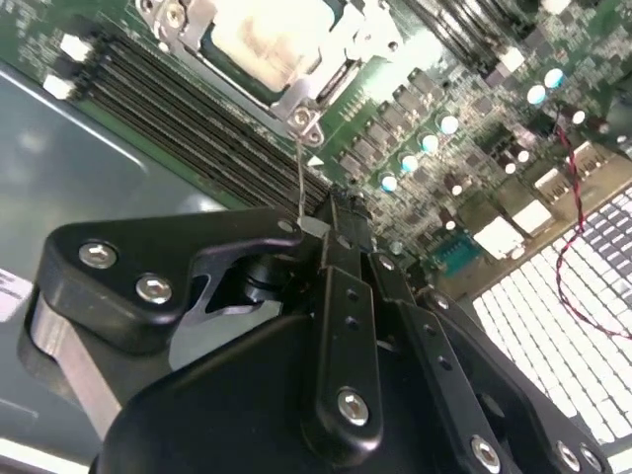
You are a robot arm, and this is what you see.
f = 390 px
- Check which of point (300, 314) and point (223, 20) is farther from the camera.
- Point (223, 20).
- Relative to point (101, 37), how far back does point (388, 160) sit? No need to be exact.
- 4 cm.
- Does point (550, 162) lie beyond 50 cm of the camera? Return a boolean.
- False
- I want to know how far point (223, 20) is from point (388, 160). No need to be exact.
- 10 cm.
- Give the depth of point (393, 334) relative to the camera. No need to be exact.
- 10 cm.
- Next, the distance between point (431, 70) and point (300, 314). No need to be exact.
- 15 cm.
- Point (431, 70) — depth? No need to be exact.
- 18 cm.
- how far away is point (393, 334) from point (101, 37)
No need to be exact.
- 17 cm.
